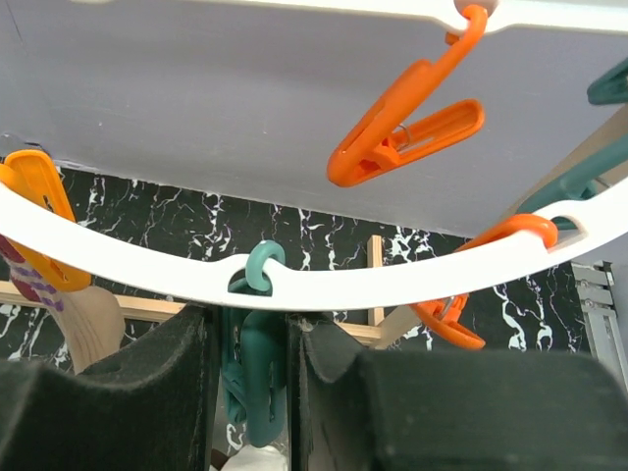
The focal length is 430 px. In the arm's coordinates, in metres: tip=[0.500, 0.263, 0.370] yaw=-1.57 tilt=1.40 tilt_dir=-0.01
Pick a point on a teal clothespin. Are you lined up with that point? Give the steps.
Teal clothespin: at (253, 329)
Spot straight below the gripper: (238, 422)
Gap right in the image ≈ -0.001 m
Gap up in the image ≈ -0.022 m (as if seen from straight overhead; perspective puts the point's pixel above the landing spot)
Image right, in the arm's axes = (cos(yaw), sin(yaw)) = (cos(-1.57), sin(-1.57)) = (0.001, -1.000)
Image up, in the arm's axes = (-sin(yaw), cos(yaw)) = (1.000, 0.001)
Move = gap right · image right + gap up · image up = -0.001 · (0.001, -1.000) + (-0.022) · (1.000, 0.001) = (-0.022, 0.001) m
Target = tip + move = (0.500, 0.263) + (-0.022, 0.001) = (0.478, 0.264) m
Length of the move = √((-0.022)² + 0.001²) = 0.022 m
Lined up (within 0.02 m)? 0.022 ≥ 0.02, so no
